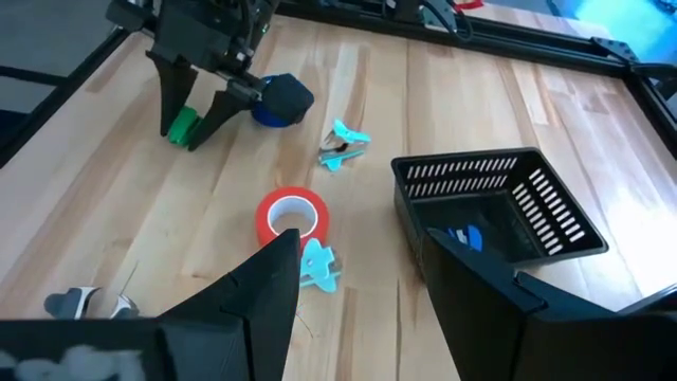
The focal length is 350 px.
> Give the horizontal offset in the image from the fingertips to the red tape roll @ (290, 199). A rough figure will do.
left: 5 centimetres
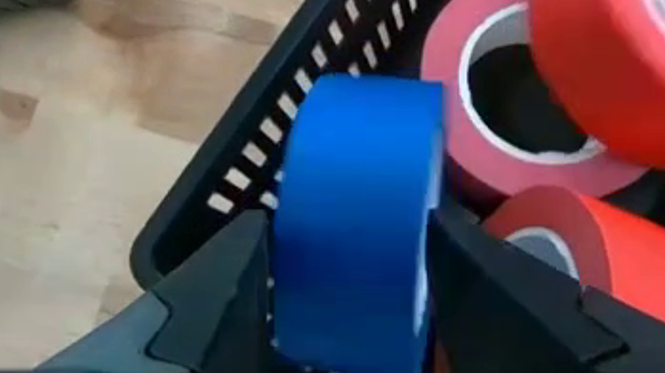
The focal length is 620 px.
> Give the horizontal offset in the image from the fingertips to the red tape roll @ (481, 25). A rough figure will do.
right: 3 centimetres
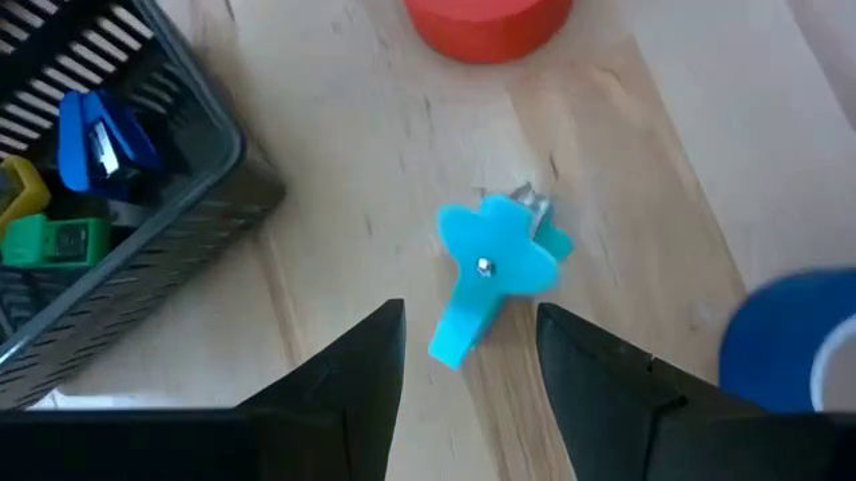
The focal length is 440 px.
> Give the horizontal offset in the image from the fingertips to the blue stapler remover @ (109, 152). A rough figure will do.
left: 13 centimetres
